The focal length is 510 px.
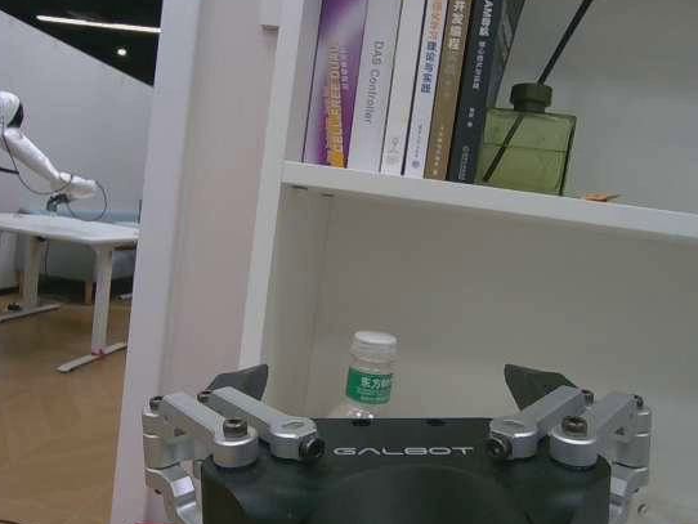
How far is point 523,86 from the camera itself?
49.6 cm

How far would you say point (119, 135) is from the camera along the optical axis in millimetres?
4828

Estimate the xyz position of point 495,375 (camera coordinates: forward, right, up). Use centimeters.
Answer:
(64.2, 18.6, -14.4)

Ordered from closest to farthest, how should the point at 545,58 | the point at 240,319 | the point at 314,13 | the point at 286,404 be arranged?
the point at 314,13 → the point at 286,404 → the point at 545,58 → the point at 240,319

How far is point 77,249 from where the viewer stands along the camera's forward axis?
3.939 metres

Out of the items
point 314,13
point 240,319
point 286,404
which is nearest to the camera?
point 314,13

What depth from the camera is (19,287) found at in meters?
4.072

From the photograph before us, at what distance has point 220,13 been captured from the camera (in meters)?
0.665

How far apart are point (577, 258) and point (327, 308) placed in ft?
1.051

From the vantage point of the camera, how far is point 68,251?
3.953 m

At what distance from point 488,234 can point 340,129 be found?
0.854 ft

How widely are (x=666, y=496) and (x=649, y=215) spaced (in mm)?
445

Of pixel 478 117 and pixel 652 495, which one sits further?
pixel 652 495

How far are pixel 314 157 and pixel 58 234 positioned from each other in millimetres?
2755

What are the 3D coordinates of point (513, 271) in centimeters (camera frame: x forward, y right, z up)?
(63.0, 20.5, -1.1)

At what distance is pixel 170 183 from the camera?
0.684m

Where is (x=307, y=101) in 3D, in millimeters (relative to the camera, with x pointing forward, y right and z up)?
(461, -38, 147)

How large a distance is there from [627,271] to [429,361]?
26.9cm

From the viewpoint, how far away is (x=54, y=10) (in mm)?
4658

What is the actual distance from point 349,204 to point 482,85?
0.251 meters

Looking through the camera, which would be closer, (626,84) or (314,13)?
(314,13)

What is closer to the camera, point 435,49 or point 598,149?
point 435,49

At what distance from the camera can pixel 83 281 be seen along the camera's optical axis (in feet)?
14.250
